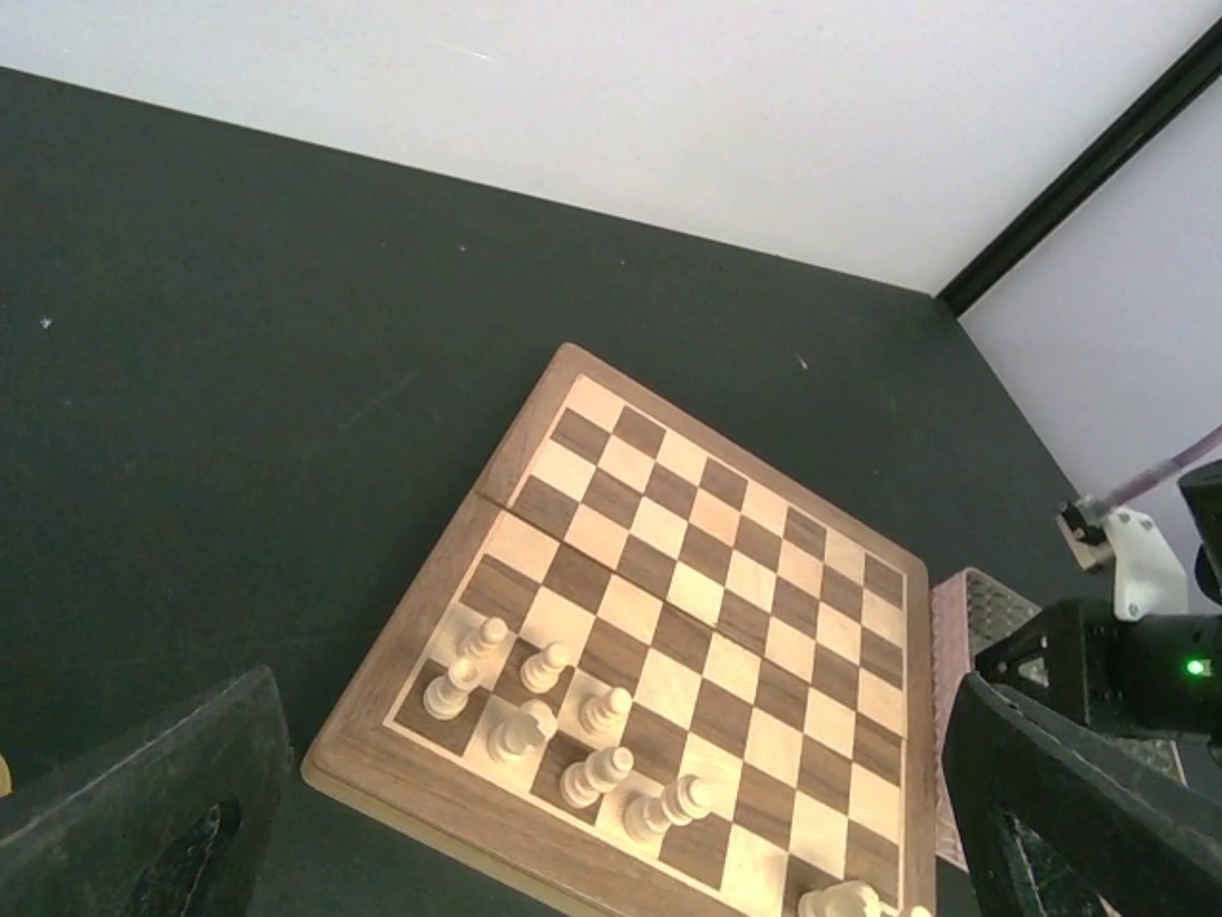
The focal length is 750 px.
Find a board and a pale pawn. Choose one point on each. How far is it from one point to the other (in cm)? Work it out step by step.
Board: at (760, 621), depth ≈ 40.4 cm
Pale pawn: at (596, 774), depth ≈ 28.3 cm
Difference across the image ≈ 9.2 cm
Depth difference = 40.4 - 28.3 = 12.1 cm
Straight-line distance = √(difference across the image² + depth difference²) = √(9.2² + 12.1²) = 15.2 cm
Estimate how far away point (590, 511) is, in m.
0.395
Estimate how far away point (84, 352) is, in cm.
34.7
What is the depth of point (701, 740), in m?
0.344
